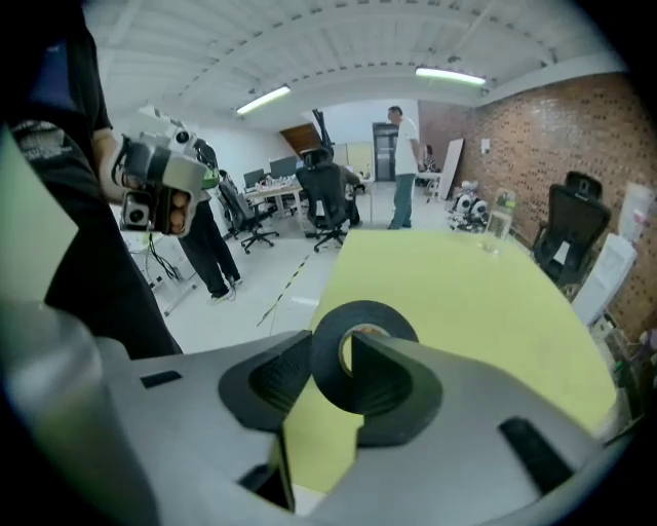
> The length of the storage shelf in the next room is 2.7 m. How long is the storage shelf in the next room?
The storage shelf in the next room is 2.7 m long.
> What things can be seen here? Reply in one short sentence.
There is a gripper holding a black ring-shaped roll, a yellow-green table, office chairs, desks with monitors, people and a brick wall.
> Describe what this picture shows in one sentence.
A wide-angle view from a gripper shows its jaws holding a black roll by a yellow-green table, with people and desks in an office behind.
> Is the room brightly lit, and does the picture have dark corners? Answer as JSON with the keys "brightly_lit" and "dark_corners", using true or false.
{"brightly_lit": true, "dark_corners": true}
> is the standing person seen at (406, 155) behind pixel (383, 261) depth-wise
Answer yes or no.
Yes.
